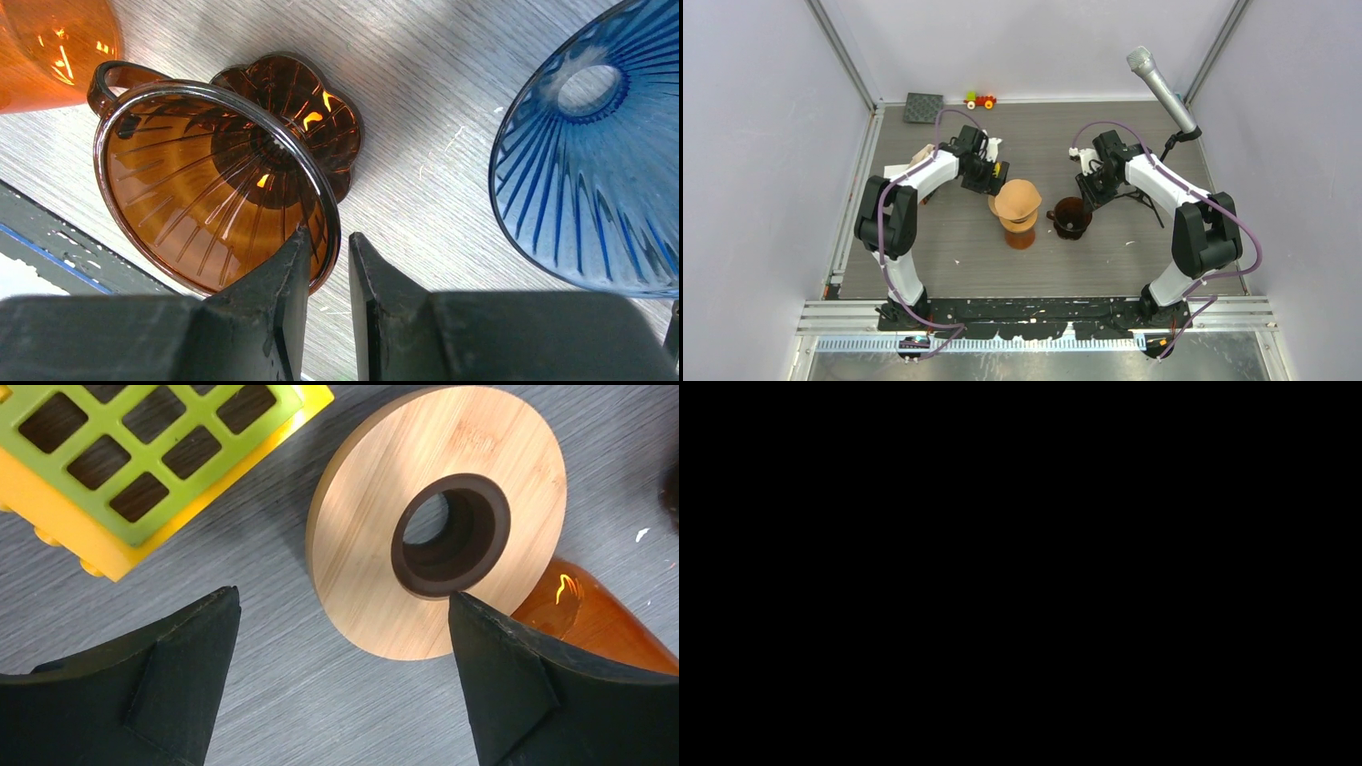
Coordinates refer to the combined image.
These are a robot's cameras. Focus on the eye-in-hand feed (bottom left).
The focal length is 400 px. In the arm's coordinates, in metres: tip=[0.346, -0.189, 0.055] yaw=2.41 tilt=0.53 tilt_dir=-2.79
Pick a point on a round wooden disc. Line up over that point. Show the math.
Round wooden disc: at (373, 503)
Going straight down, the gripper lands at: (339, 590)
Error right in the image ≈ 0.012 m
Error up in the image ≈ 0.034 m
Image right, in the arm's axes = (cos(yaw), sin(yaw)) = (cos(2.41), sin(2.41)) = (-0.744, 0.668)
Image up, in the arm's axes = (-sin(yaw), cos(yaw)) = (-0.668, -0.744)
Move = error right × image right + error up × image up = 0.012 × (-0.744, 0.668) + 0.034 × (-0.668, -0.744) = (-0.032, -0.017) m
Goal = tip + move = (0.346, -0.189) + (-0.032, -0.017) = (0.314, -0.206) m
Length of the move = √((-0.032)² + (-0.017)²) = 0.036 m
Lined up before moving (within 0.02 m)? 0.036 ≥ 0.02, so no
